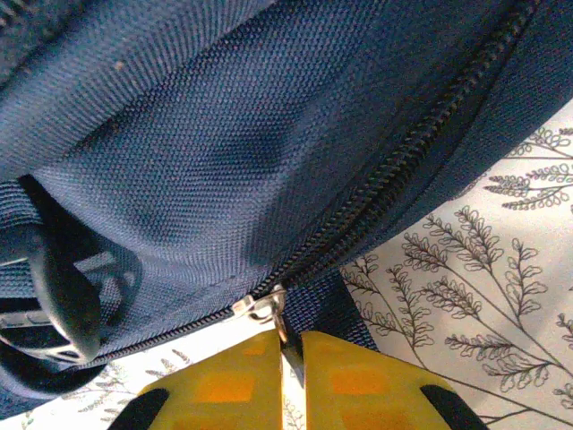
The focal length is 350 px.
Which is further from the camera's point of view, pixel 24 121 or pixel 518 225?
pixel 518 225

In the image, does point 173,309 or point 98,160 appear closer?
point 98,160

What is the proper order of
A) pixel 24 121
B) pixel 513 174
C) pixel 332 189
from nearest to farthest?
pixel 24 121, pixel 332 189, pixel 513 174

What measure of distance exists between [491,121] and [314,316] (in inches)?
3.24

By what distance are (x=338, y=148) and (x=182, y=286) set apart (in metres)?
0.06

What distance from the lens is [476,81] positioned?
9.7 cm

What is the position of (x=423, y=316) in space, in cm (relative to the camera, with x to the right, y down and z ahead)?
(4.3, 3.2, 11.0)

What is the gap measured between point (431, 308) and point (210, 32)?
98mm

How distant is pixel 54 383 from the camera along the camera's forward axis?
12.8 centimetres

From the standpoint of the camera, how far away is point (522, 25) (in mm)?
96

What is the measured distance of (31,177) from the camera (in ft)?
0.31

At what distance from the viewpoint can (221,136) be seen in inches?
3.29

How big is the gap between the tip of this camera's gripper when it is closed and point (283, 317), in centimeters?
2.1

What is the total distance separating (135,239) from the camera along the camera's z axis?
0.09 m

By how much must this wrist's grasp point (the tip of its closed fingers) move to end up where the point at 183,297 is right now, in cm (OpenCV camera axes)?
(-3.4, -1.0, 1.6)

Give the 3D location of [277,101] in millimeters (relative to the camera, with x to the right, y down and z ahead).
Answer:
(-3, -26, 82)

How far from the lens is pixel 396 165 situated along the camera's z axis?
0.10 m

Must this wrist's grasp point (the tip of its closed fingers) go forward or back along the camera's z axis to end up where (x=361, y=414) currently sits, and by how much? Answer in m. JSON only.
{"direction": "back", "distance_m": 0.035}

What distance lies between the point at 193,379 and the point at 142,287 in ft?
0.17

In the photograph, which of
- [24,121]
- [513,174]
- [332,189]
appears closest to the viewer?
[24,121]

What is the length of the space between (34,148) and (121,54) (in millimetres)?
29

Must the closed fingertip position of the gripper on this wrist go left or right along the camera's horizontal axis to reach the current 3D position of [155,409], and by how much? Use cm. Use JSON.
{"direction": "left", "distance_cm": 2.4}

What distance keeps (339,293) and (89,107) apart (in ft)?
0.29

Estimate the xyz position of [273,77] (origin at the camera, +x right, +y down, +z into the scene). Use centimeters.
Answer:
(-0.4, -3.1, 7.9)

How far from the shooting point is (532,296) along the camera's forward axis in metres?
0.10

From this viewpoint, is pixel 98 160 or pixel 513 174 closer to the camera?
pixel 98 160

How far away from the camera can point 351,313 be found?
4.55 inches
